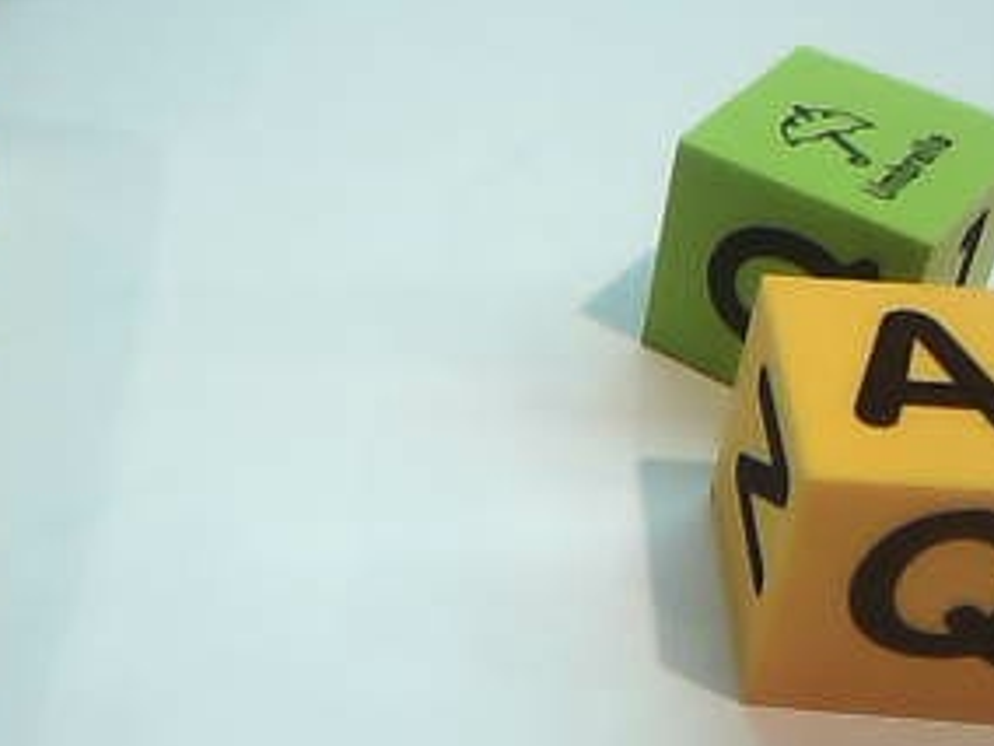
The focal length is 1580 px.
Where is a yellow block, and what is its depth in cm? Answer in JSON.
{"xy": [936, 499], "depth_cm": 22.9}
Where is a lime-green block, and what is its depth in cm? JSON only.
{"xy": [834, 169], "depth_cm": 29.4}
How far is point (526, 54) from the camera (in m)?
0.426
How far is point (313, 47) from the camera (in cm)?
42.2
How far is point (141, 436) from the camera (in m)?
0.300
